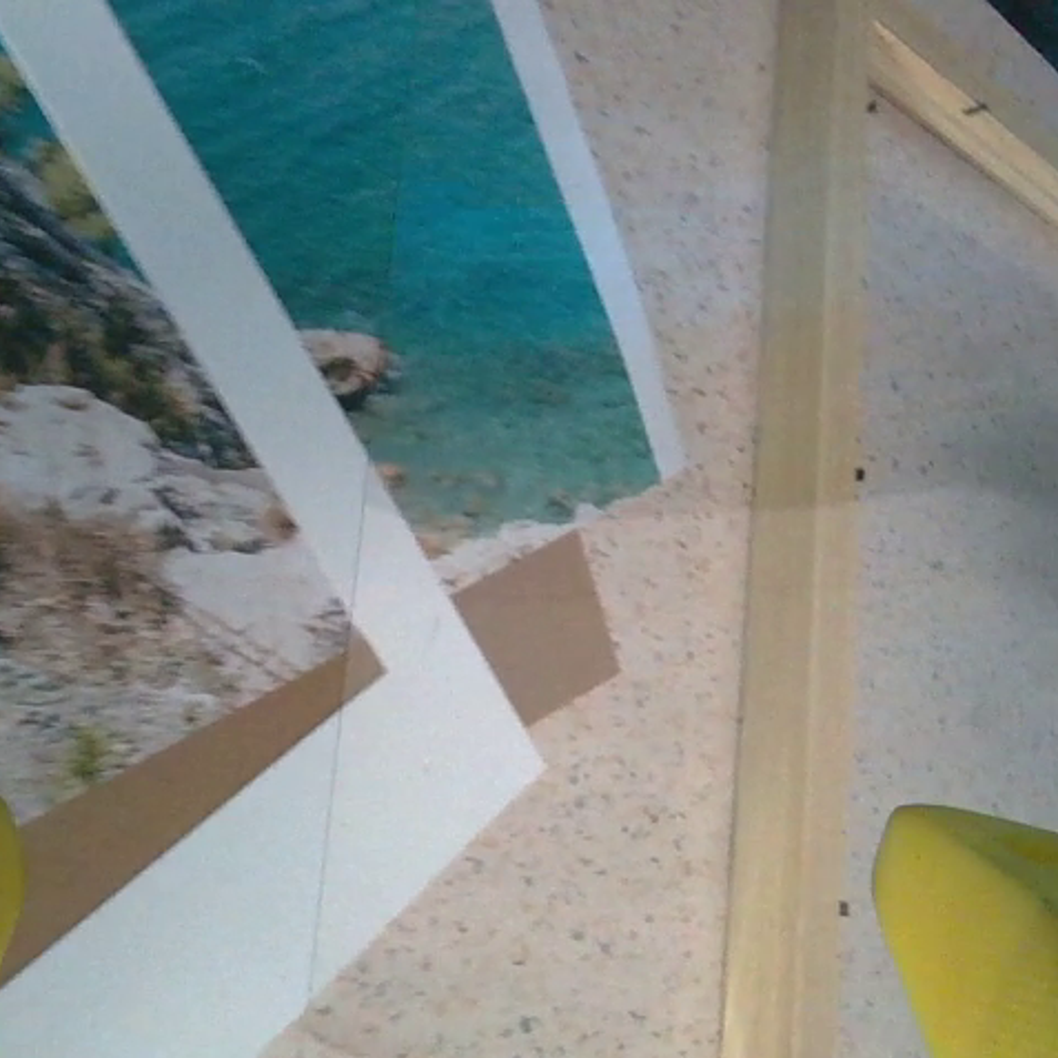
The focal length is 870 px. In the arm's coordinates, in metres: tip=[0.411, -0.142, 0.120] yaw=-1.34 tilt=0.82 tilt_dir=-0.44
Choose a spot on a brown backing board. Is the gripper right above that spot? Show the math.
Brown backing board: pixel (533, 615)
Spot straight below the gripper: (167, 748)
Gap right in the picture ~ 0.098 m
Gap up in the picture ~ 0.030 m
Picture right, in the arm's axes = (cos(yaw), sin(yaw)) = (cos(-1.34), sin(-1.34)) = (0.229, -0.973)
Picture up, in the arm's axes = (-sin(yaw), cos(yaw)) = (0.973, 0.229)
Move = gap right * picture right + gap up * picture up = 0.098 * (0.229, -0.973) + 0.030 * (0.973, 0.229) = (0.052, -0.088) m
Target = tip + move = (0.411, -0.142) + (0.052, -0.088) = (0.463, -0.230) m
Length of the move = sqrt(0.052**2 + (-0.088)**2) = 0.102 m
Lined up (within 0.02 m)? 0.102 >= 0.02, so no
